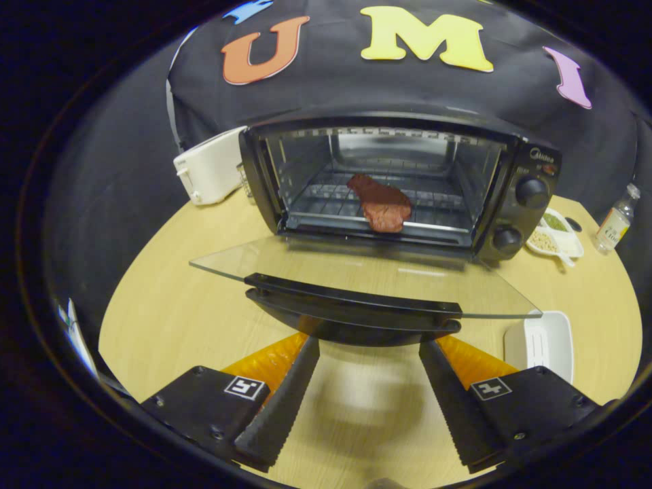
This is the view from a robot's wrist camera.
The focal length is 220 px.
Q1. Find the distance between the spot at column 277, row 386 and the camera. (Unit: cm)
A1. About 8.0 cm.

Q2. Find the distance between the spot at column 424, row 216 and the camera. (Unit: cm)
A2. About 26.8 cm.

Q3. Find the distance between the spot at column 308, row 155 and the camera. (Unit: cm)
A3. About 32.5 cm.

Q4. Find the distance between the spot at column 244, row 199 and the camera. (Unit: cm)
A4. About 48.2 cm.

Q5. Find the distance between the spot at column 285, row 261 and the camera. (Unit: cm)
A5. About 30.9 cm.

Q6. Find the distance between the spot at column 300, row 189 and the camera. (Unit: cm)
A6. About 32.3 cm.

